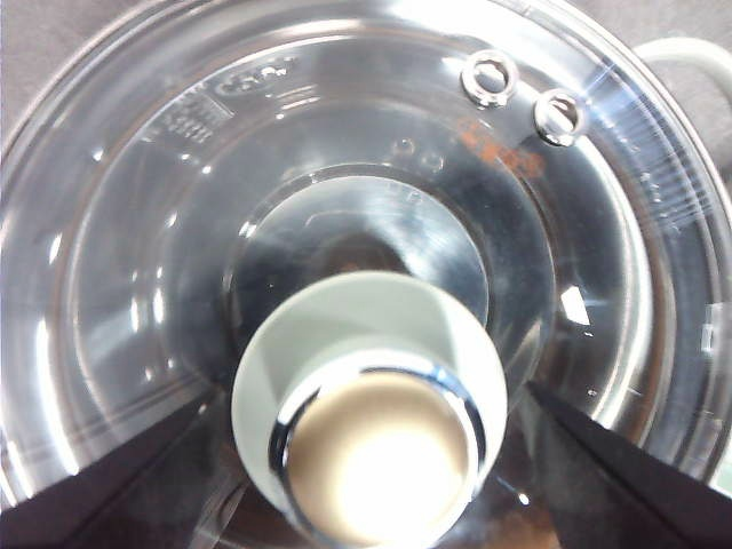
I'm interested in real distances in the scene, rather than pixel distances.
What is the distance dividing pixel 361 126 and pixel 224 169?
2.42 inches

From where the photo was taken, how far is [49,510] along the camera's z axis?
74 millimetres

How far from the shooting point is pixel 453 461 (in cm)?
10.8

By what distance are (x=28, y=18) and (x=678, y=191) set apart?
319mm

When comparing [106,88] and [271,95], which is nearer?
[106,88]

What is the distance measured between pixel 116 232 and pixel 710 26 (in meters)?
0.324

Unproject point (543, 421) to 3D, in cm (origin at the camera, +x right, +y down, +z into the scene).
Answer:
(3.4, 3.1, 10.9)

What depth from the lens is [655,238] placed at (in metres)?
0.178

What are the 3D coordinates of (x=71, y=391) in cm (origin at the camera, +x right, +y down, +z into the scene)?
(-10.5, 4.0, 17.8)

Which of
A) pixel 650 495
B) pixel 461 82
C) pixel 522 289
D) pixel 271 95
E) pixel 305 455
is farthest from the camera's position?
pixel 522 289

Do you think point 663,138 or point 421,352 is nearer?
point 421,352

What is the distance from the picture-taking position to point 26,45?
27.4 cm

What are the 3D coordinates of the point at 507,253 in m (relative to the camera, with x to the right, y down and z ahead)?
(0.063, -0.010, 0.258)

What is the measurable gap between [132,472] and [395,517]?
52 mm

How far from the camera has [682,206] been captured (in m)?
0.168

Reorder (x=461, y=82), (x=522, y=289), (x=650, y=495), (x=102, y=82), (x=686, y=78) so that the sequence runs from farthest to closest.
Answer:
(x=686, y=78) → (x=522, y=289) → (x=461, y=82) → (x=102, y=82) → (x=650, y=495)

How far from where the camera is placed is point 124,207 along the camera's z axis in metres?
0.186

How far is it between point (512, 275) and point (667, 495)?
7.36 inches

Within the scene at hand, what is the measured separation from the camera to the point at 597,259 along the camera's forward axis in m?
0.211

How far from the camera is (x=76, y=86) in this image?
0.143 metres

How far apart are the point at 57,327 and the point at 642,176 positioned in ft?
0.653

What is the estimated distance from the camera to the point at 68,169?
0.516 feet

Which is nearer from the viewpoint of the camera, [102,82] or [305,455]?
[305,455]
